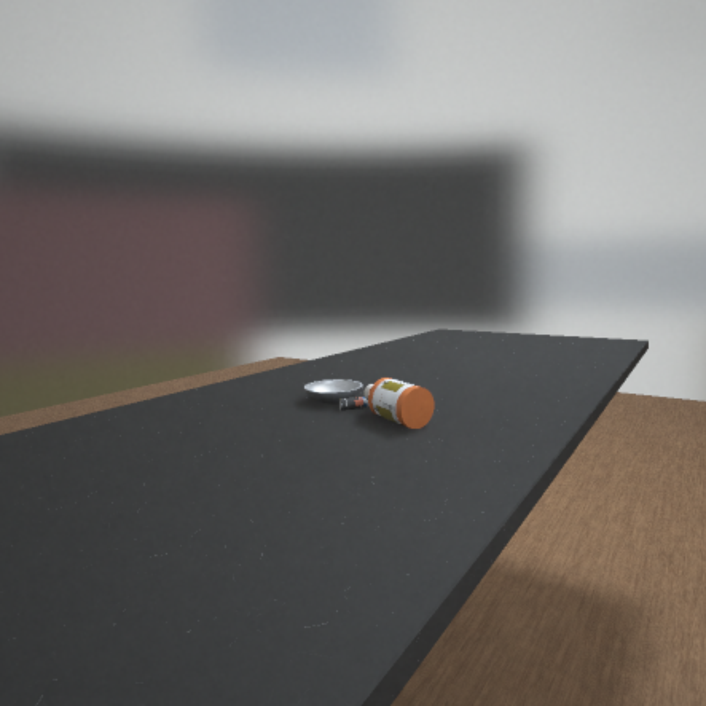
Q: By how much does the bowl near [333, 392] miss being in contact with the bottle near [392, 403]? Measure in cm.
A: 4.9cm
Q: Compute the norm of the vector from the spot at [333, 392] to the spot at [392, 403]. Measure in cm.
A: 16.9cm
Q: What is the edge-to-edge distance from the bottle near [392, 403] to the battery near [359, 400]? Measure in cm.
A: 1.1cm
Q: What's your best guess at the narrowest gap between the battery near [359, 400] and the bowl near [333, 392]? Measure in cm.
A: 1.3cm
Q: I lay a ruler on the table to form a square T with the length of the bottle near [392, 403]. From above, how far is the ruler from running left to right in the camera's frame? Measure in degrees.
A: 31°
